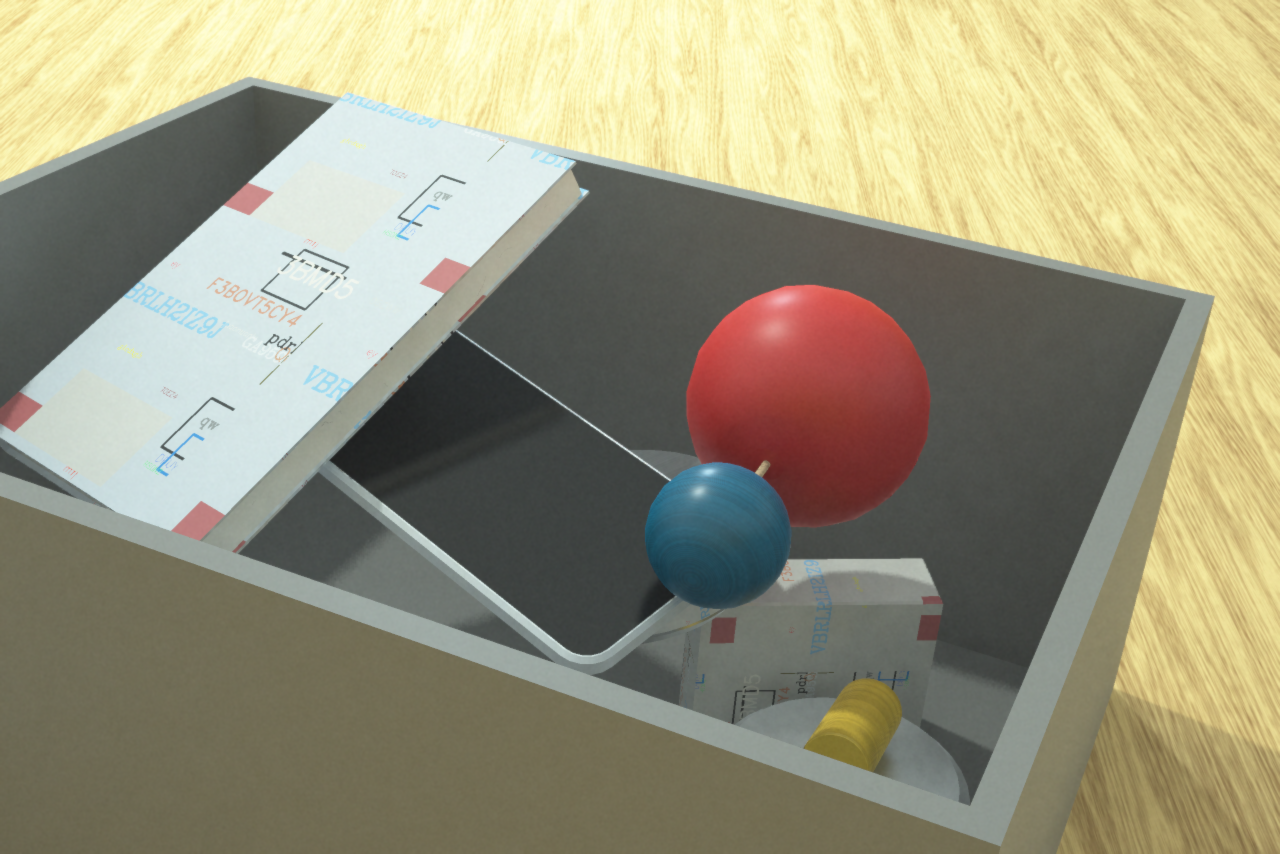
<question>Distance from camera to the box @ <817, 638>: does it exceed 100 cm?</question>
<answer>nope</answer>
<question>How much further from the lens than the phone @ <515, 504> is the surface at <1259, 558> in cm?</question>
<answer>22.2</answer>
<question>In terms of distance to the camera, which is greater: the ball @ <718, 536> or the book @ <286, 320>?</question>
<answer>book</answer>
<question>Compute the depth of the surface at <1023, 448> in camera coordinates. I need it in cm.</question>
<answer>61.7</answer>
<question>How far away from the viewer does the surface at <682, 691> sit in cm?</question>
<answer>61.0</answer>
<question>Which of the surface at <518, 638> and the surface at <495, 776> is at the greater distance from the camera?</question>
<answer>surface at <518, 638></answer>
